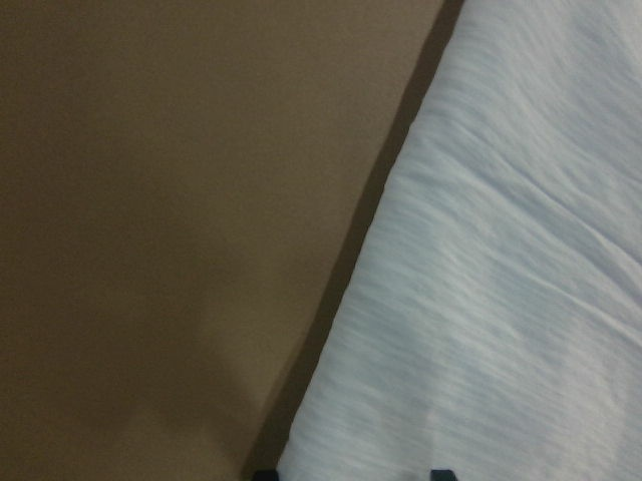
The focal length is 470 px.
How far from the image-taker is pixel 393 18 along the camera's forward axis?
0.17m

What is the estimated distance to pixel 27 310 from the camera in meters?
0.14

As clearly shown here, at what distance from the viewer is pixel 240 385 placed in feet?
0.51

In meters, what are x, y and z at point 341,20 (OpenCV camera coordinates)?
(0.007, -0.078, 0.162)

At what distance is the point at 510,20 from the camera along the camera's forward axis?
0.582 feet

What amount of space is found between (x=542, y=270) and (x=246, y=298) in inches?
4.50

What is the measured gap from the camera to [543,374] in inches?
7.18

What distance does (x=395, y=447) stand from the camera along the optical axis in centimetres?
16.6

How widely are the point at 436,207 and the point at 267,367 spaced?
82 millimetres

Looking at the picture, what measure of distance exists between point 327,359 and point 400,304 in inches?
1.27

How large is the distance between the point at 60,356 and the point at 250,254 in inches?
2.55

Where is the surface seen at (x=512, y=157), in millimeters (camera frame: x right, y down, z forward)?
(72, -32, 176)

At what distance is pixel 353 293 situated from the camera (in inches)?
6.39

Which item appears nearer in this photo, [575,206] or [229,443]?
[229,443]

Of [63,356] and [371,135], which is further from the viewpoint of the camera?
[371,135]

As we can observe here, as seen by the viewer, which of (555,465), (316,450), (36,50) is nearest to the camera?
(36,50)

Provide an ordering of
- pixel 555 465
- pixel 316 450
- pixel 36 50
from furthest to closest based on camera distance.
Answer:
pixel 555 465 > pixel 316 450 > pixel 36 50

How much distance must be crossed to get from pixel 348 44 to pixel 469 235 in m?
0.08

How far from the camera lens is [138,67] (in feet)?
0.47

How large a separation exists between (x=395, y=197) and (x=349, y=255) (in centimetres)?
2.6

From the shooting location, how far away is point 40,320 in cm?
13.9

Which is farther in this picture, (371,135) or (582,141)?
(582,141)

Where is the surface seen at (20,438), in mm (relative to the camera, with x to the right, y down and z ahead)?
(-90, 58, 138)
